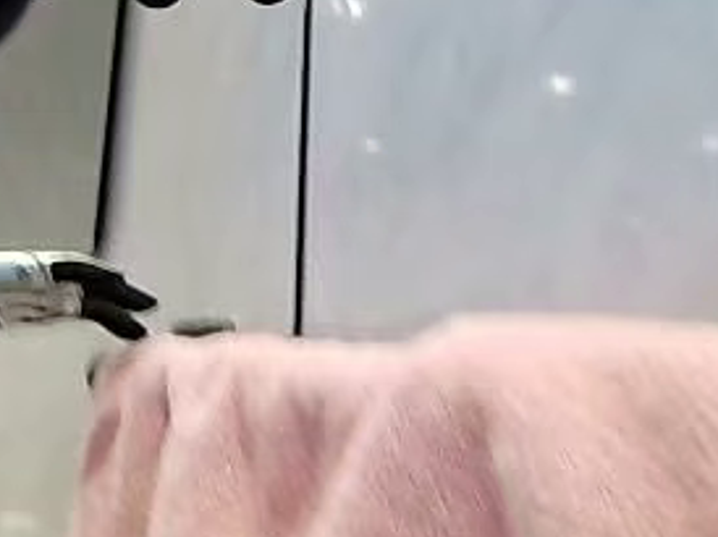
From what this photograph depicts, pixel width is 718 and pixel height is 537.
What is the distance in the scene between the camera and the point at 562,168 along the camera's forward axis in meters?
0.36

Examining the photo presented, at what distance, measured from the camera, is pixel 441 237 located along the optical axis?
399 millimetres

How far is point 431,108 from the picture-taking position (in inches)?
16.48

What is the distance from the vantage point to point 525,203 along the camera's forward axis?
0.37 meters

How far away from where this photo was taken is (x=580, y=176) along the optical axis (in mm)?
350

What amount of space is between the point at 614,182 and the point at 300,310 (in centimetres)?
19.2

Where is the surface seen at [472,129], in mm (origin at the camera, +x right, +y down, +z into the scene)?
(51, -65, 396)

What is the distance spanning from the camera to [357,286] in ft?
1.43

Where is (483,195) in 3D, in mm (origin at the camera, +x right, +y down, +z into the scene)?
(54, -34, 385)

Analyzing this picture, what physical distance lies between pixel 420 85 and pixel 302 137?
0.10 metres

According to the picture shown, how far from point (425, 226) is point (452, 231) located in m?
0.02

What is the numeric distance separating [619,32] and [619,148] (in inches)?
1.91

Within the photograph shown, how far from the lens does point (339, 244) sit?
0.45 m

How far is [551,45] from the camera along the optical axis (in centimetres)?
37.2

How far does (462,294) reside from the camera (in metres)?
0.38

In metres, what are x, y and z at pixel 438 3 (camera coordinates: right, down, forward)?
(0.041, -0.136, 0.429)

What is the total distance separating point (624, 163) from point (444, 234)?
8.9cm
